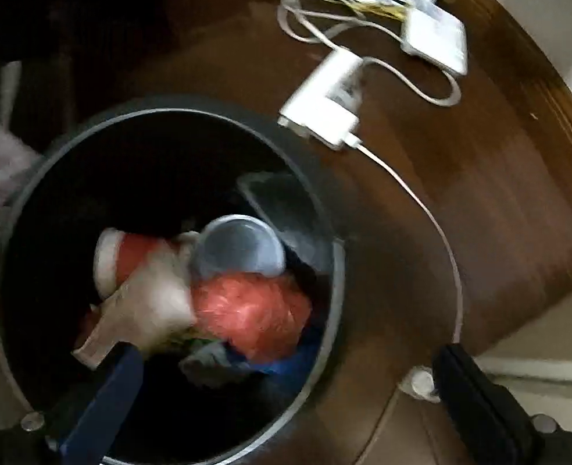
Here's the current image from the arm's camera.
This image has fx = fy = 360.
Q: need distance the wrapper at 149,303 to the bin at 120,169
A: 11.1 cm.
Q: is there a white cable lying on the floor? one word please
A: yes
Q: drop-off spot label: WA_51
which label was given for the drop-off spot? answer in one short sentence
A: the drop-off spot is labelled WA_51.
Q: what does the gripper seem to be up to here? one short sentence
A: it seems to be dropping trash into a bin or picking it out.
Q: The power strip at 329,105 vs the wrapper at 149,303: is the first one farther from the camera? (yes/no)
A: Yes.
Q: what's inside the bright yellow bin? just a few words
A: the bin is black, with trash inside
